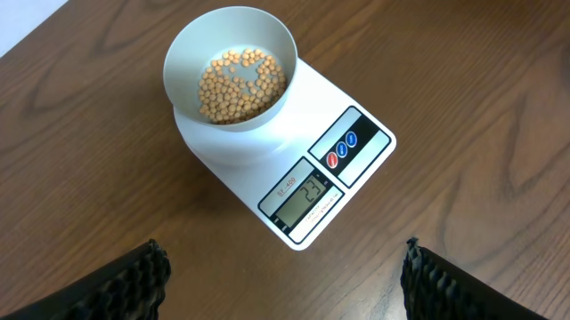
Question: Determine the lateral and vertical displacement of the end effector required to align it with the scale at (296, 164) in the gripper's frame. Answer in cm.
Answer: right 0.8; down 5.8

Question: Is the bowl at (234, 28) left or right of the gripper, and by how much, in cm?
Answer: left 5.2

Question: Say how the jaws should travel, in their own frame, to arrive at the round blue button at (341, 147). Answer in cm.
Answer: right 5.4; down 4.4; forward 19.5

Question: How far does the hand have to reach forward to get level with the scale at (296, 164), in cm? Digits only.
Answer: 18.5

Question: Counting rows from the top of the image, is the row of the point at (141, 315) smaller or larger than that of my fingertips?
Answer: larger

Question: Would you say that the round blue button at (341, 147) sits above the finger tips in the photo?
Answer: yes

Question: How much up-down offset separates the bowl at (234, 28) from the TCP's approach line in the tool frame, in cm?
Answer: up 6.4

